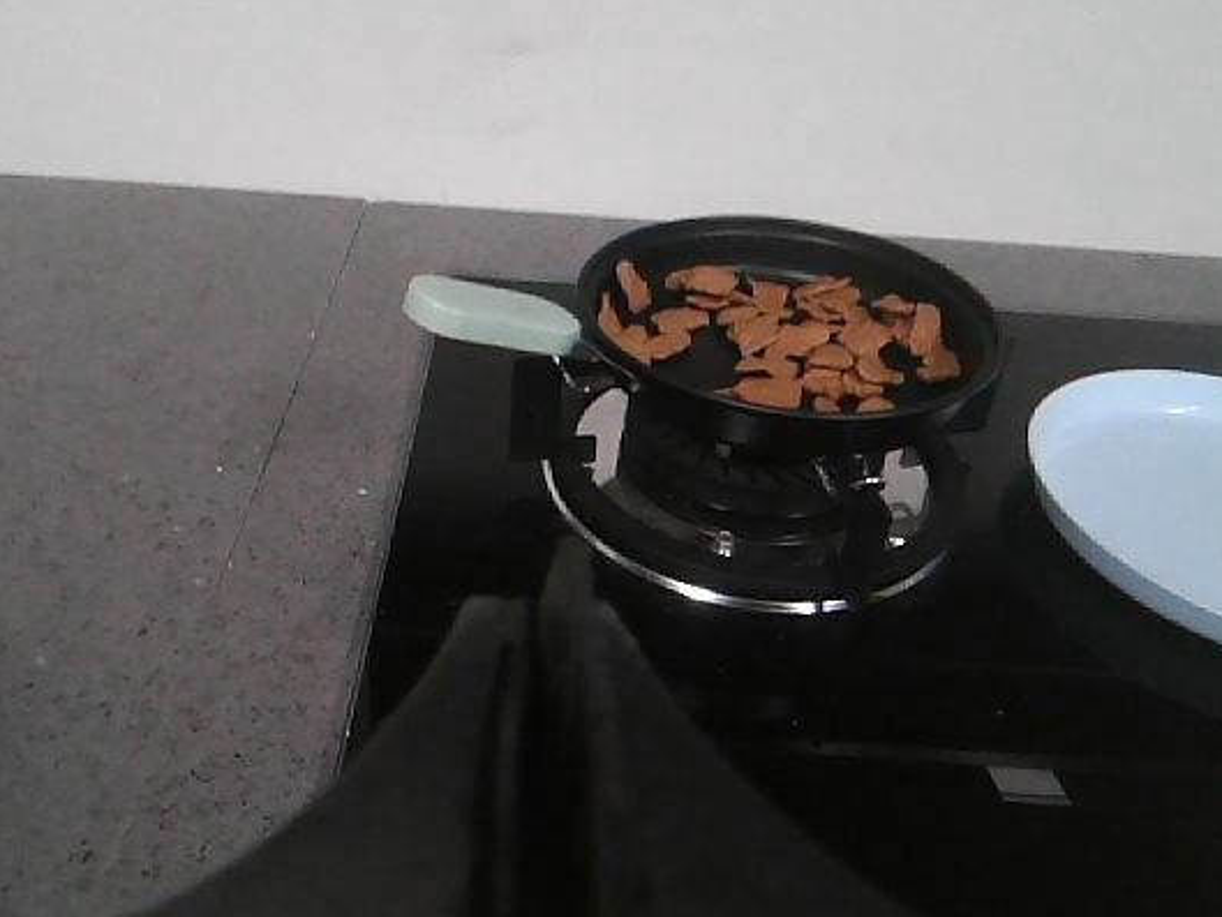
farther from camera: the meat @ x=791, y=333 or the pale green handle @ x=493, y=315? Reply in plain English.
Of the meat @ x=791, y=333 and the pale green handle @ x=493, y=315, the one farther from the camera is the meat.
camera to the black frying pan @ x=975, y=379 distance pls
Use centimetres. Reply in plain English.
The black frying pan @ x=975, y=379 lies at roughly 40.9 centimetres from the camera.
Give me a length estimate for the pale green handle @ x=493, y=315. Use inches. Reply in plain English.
The estimate for the length of the pale green handle @ x=493, y=315 is 2.4 inches.
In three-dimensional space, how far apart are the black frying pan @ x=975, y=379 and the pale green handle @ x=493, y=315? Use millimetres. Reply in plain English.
The pale green handle @ x=493, y=315 lies at a distance from the black frying pan @ x=975, y=379 of about 177 millimetres.
